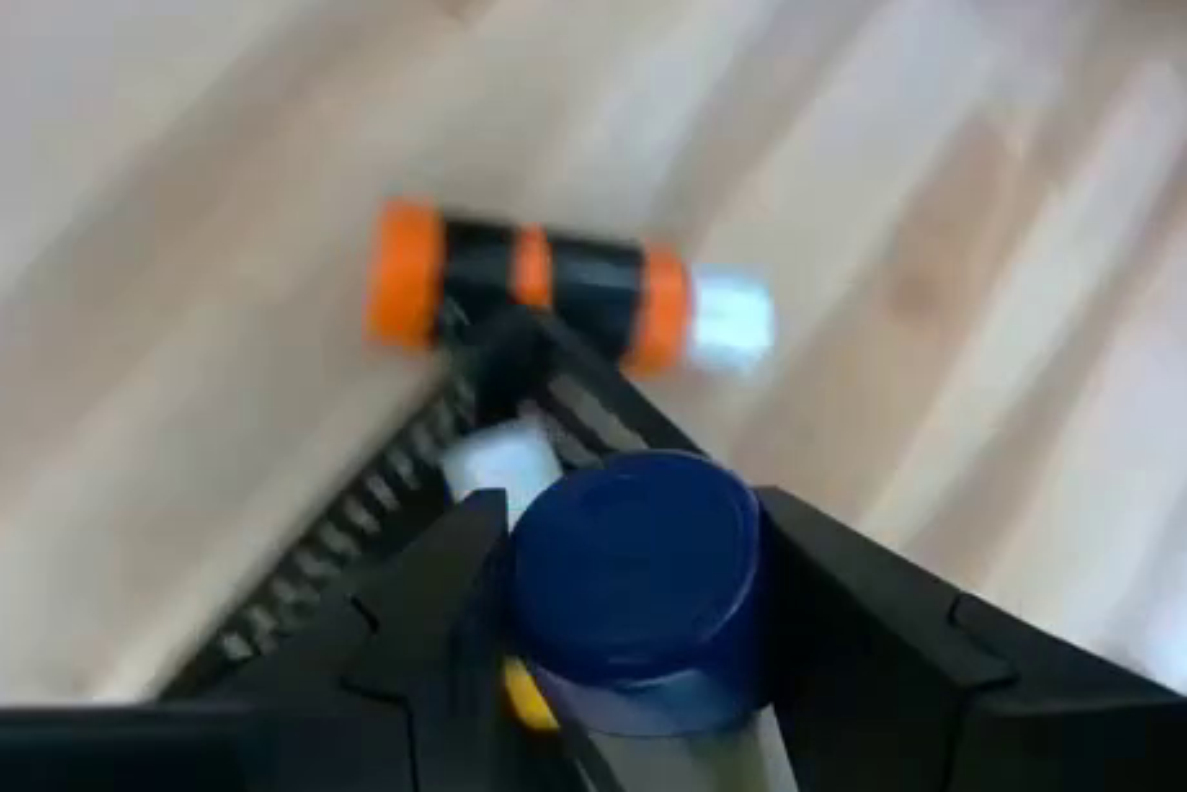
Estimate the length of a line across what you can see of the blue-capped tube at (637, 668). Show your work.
Real size ≈ 2.4 cm
Edges: (539, 684), (761, 649)
Size in pixels = √((761 - 539)² + (684 - 649)²) = 225 px
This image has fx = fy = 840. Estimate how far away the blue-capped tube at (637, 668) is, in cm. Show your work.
Distance from the camera = focal length · real size / size in pixels = 840 · 2.4 / 225 = 9.0 cm
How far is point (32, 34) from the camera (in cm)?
20.6
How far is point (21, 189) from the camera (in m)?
0.201
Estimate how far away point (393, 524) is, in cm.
17.6
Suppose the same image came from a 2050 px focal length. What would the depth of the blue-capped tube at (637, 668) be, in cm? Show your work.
Distance from the camera = focal length · real size / size in pixels = 2050 · 2.4 / 225 = 21.9 cm
